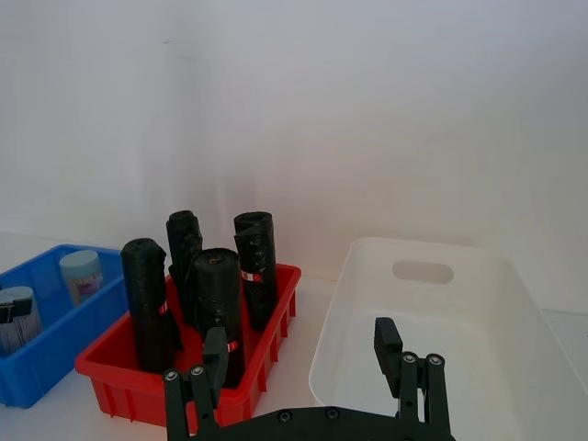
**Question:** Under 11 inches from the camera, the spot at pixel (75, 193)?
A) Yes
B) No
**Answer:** B

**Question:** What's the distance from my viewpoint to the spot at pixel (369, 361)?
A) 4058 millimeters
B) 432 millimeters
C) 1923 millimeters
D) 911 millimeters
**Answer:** B

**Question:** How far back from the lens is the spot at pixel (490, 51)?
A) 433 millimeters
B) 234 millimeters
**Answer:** A

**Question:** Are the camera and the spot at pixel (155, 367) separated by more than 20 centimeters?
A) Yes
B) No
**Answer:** A

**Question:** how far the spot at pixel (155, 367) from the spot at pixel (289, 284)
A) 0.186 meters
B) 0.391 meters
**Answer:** A

